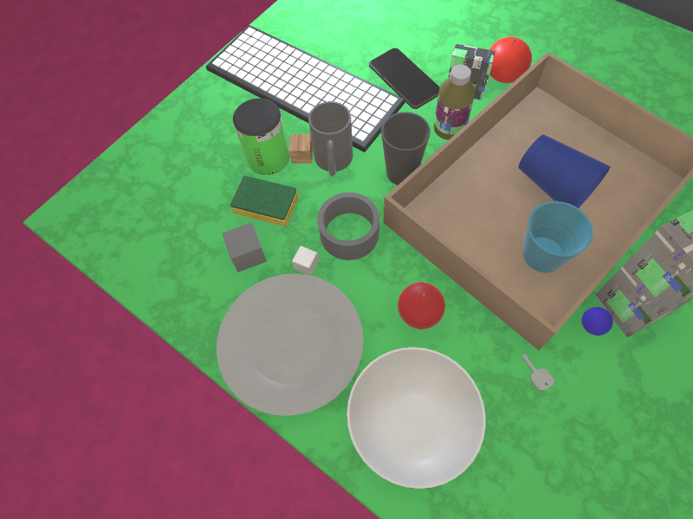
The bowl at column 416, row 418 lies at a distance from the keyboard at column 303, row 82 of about 62 cm.
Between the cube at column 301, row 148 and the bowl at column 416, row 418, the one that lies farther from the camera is the cube.
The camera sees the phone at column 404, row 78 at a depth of 98 cm.
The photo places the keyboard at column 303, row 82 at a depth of 97 cm.
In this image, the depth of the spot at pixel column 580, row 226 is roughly 76 cm.
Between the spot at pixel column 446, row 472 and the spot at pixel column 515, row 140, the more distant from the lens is the spot at pixel column 515, row 140.
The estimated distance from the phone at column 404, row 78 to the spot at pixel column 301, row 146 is 25 cm.
